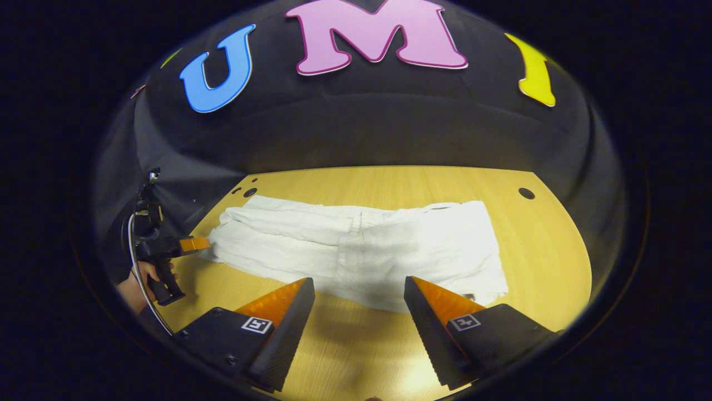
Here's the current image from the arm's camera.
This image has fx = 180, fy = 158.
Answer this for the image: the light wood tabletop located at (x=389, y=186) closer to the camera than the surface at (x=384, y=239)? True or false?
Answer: false
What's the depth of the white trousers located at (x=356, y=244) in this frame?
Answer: 11.0 in
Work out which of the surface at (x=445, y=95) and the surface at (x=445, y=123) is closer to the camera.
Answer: the surface at (x=445, y=95)
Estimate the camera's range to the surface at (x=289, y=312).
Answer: 3.4 in
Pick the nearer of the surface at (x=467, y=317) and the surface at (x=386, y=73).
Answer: the surface at (x=467, y=317)
